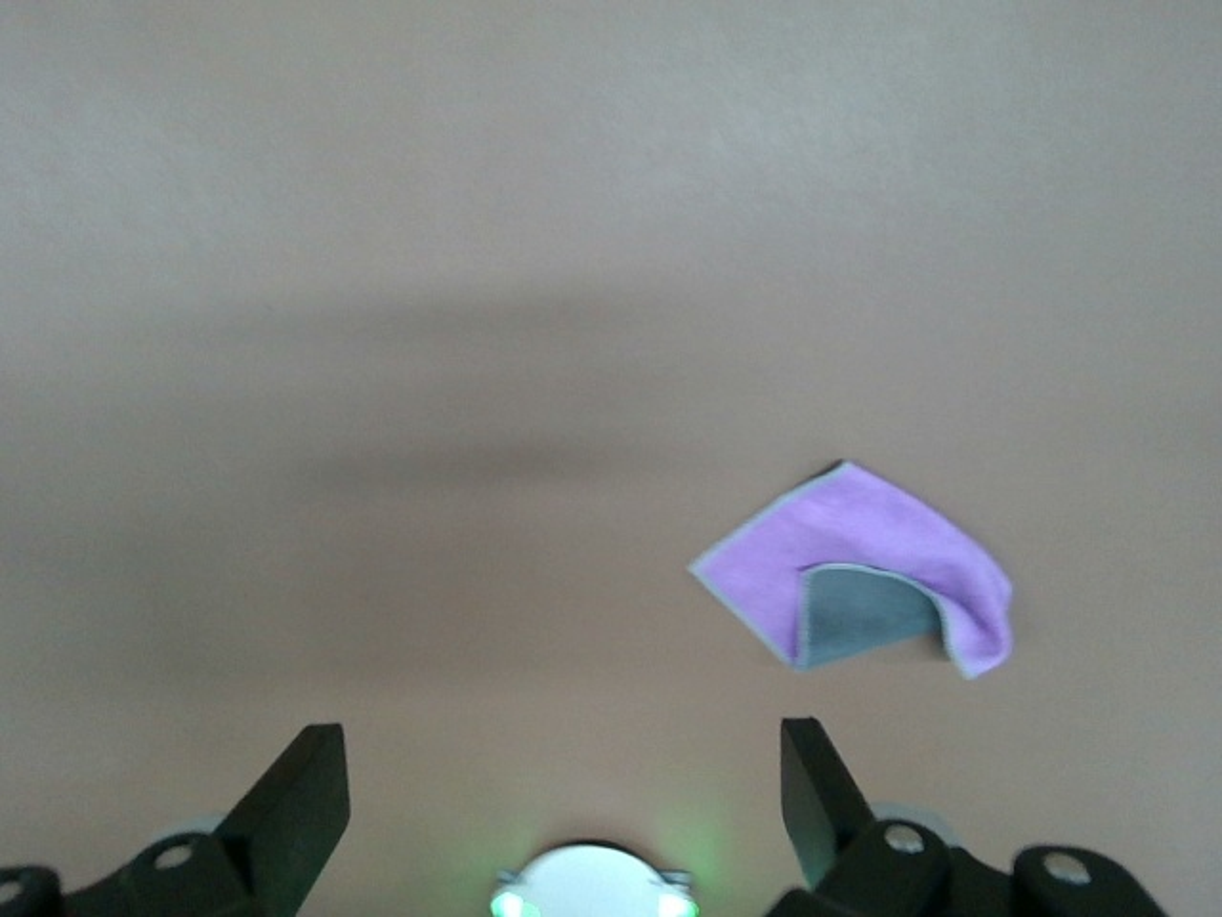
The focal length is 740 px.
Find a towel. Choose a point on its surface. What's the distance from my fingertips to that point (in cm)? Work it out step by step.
Where the fingertips would meet: pixel (567, 730), depth ~ 16.4 cm
Towel: pixel (846, 568), depth ~ 59.8 cm
Ahead = object depth - fingertip depth = 59.8 - 16.4 = 43.4 cm
Right of the fingertips ~ 19.8 cm
Down from the fingertips ~ 2.7 cm
Distance = sqrt(ahead**2 + right**2 + down**2) = sqrt(43.4**2 + 19.8**2 + 2.7**2) = 47.8 cm
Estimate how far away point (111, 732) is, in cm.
68.7
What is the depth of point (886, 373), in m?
0.548
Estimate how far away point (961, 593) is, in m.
0.587
